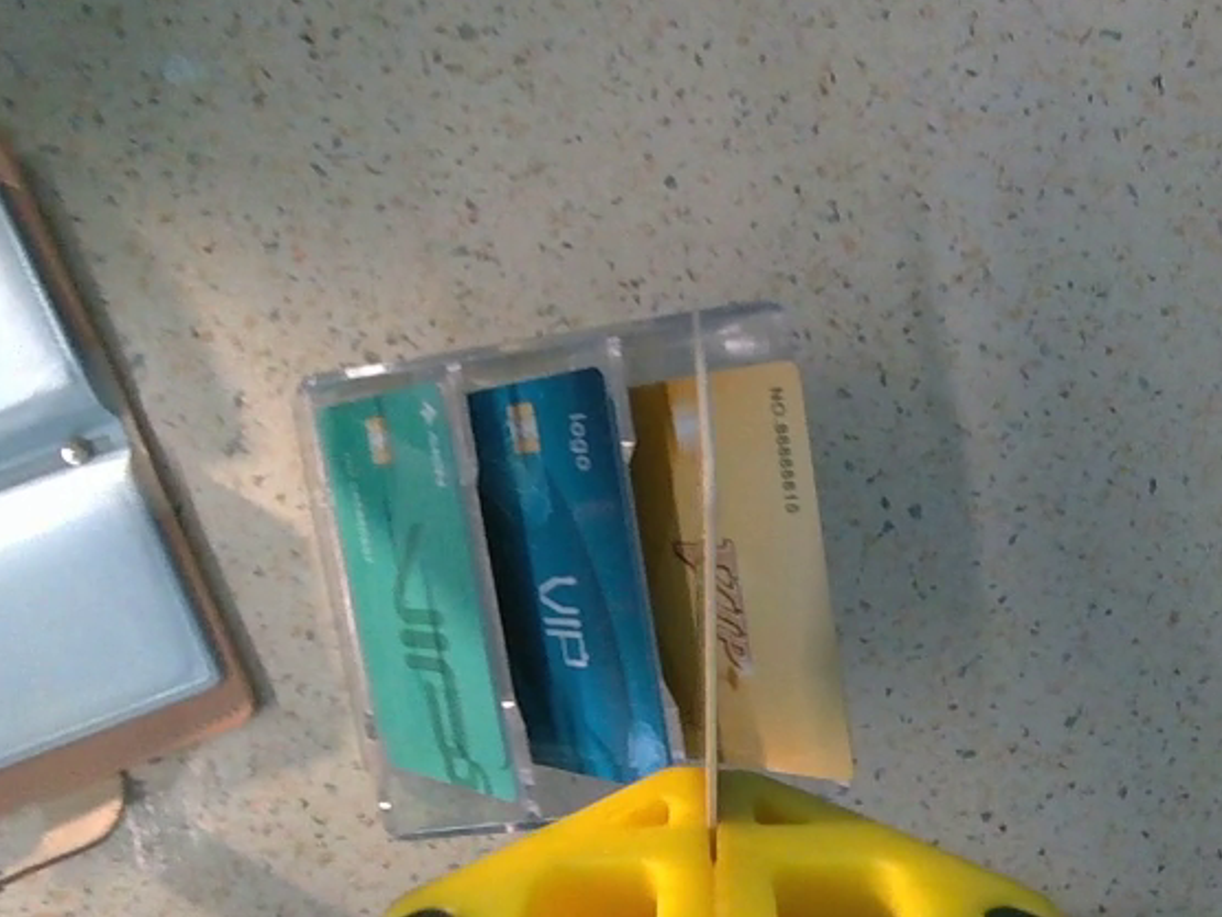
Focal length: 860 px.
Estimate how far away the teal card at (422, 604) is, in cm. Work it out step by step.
True size: about 9.2 cm
Edges: (382, 394), (457, 783)
Apparent size = sqrt((457 - 382)^2 + (783 - 394)^2) = 396 px
Depth = focal length * true size / apparent size = 860 * 9.2 / 396 = 20.0 cm
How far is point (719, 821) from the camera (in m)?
0.076
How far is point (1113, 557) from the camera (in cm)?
24.4
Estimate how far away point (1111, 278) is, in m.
0.236
